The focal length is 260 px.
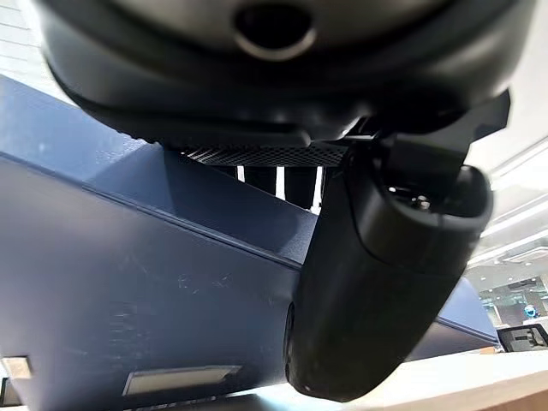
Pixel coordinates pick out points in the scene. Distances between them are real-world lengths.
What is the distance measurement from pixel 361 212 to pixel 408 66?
0.098 feet

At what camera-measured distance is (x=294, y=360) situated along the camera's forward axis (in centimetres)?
9.1

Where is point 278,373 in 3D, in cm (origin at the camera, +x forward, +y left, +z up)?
(15.8, 0.4, -9.5)

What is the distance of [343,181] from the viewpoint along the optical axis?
0.069m

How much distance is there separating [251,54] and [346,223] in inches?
1.65

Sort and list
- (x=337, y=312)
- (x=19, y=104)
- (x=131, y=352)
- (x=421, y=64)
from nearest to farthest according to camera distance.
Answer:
(x=421, y=64), (x=337, y=312), (x=19, y=104), (x=131, y=352)

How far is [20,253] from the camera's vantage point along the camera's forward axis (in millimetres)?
99

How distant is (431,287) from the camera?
63 mm

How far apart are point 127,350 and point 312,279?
0.433 ft

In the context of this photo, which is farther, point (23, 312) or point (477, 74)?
point (23, 312)

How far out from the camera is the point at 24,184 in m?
0.085

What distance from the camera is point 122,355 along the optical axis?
15.1 centimetres

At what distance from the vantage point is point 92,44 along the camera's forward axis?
0.044m

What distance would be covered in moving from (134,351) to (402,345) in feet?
0.487

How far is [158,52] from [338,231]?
54mm

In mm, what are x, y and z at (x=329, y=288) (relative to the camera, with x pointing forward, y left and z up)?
(72, -12, -20)

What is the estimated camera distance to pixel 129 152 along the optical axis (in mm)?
101

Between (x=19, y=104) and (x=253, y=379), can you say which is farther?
(x=253, y=379)

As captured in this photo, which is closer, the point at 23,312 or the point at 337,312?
the point at 337,312

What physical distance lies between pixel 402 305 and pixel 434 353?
0.108 m

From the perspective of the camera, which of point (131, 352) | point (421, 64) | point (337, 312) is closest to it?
point (421, 64)

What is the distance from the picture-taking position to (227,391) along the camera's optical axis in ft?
0.583

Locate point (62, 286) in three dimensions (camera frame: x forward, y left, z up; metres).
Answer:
(0.111, 0.095, -0.030)
